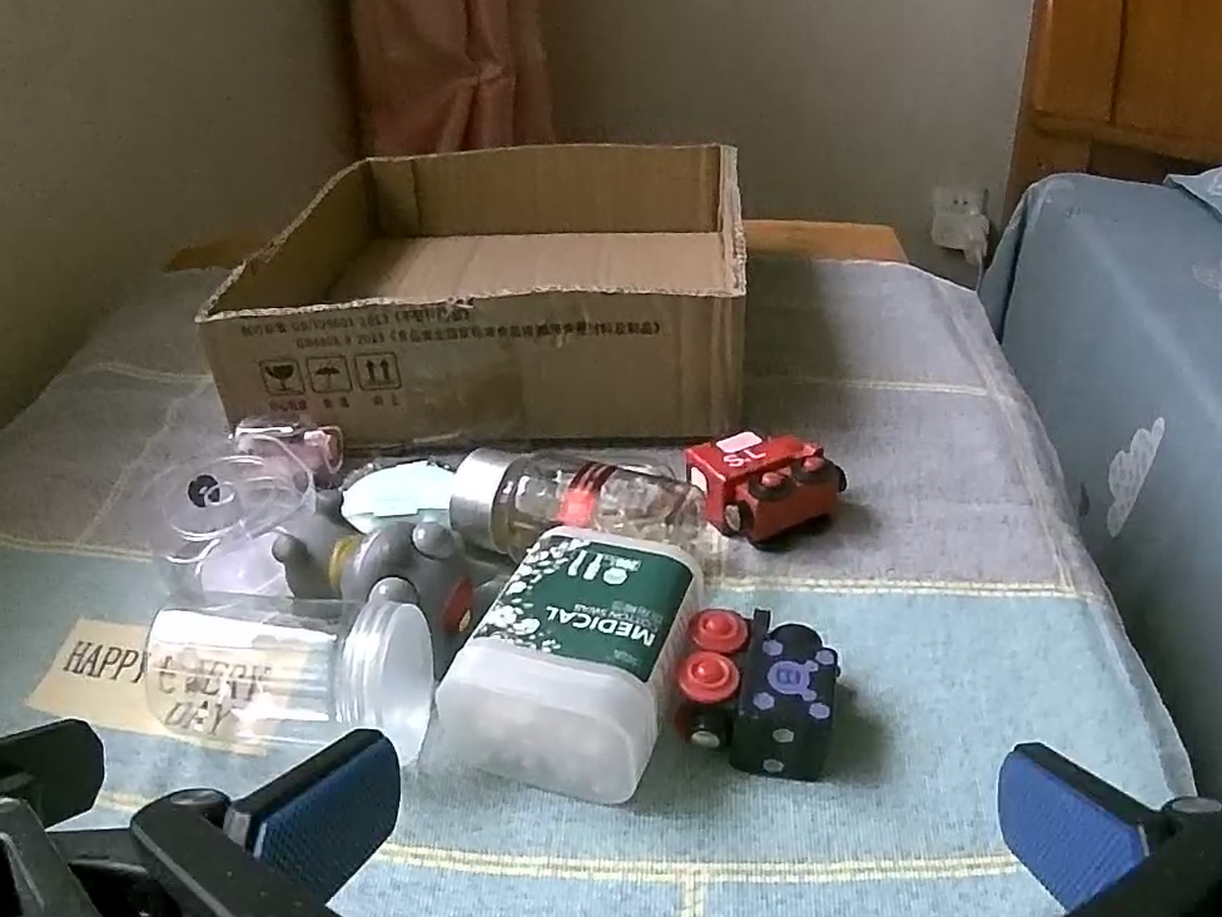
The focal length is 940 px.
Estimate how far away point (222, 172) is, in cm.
77.1
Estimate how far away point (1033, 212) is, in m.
1.144
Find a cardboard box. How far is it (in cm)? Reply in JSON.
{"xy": [515, 243], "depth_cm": 58.1}
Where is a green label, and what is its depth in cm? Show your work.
Position in the image: (577, 599)
Opposite edges: (511, 580), (673, 623)
Span in the image = √((673 − 511)² + (623 − 580)²) = 168 px
Physical span ≈ 5.5 cm
Depth = focal length × physical span ÷ span in the image = 940 × 5.5 ÷ 168 = 30.8 cm
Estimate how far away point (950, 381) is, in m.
0.487
